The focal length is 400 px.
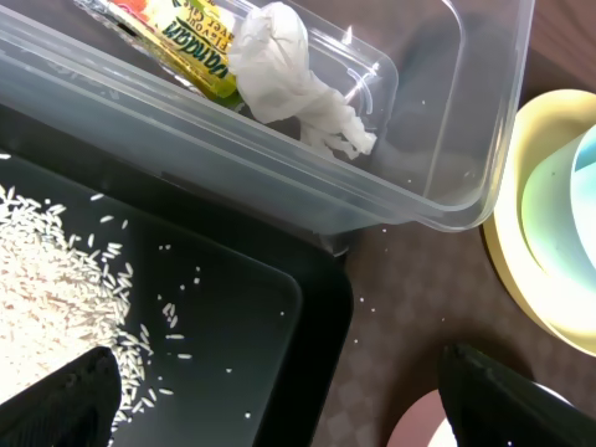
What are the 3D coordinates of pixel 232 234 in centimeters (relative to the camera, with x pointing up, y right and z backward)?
(-0.5, -3.3, -20.1)

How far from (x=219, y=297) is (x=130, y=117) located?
0.099 metres

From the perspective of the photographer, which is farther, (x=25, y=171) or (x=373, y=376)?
(x=373, y=376)

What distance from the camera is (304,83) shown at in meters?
0.194

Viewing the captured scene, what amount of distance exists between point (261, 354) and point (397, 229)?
111 millimetres

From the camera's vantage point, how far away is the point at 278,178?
146 millimetres

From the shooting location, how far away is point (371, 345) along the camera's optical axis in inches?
9.05

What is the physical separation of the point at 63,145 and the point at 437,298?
0.724 ft

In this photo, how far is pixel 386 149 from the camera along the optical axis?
237mm

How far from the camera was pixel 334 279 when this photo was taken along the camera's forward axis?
19.7cm

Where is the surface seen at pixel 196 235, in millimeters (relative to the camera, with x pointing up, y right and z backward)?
(-6, -52, -205)

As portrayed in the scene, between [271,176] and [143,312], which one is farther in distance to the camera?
[143,312]

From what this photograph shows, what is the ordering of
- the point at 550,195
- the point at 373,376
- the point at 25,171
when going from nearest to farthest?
the point at 25,171 < the point at 373,376 < the point at 550,195

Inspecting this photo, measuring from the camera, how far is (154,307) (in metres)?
0.191

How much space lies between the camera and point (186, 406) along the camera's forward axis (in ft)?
0.617

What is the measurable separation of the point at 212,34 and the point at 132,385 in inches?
7.16

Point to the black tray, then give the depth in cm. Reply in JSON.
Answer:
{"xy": [236, 309], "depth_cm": 20.5}

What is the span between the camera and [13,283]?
0.172 meters
